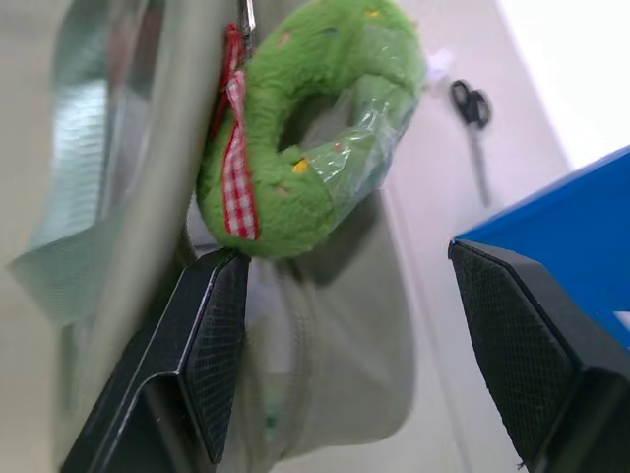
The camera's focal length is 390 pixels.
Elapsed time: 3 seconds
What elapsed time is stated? 3 seconds
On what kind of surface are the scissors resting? The scissors are resting on a plain, whitish surface.
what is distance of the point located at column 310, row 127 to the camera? ~0.111 meters
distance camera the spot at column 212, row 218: ~0.088 meters
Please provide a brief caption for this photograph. Plush wreath between gripper jaws
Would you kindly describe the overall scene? Two black gripper jaws extend into the view near a fuzzy green ring with a red and white checkered ribbon and a piece of clear tape. The ring is beside a pale, translucent item, with a strip of grey-green material at the left. A pair of dark-handled scissors and a blue object are visible to the right.
